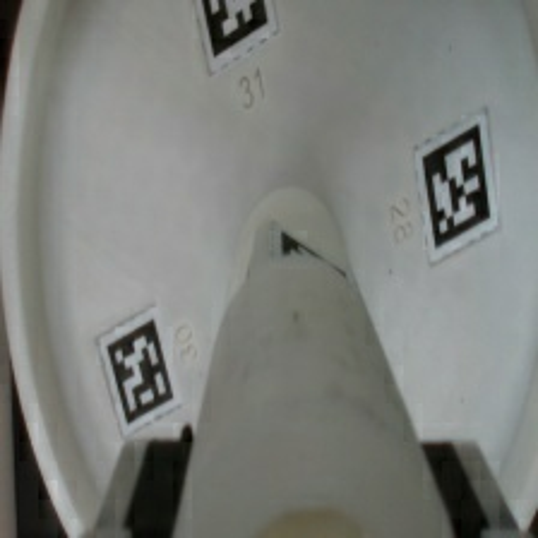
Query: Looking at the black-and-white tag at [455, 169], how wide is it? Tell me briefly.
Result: I'd say 2.5 cm.
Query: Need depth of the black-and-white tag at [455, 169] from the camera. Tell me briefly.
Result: Roughly 13.6 cm.
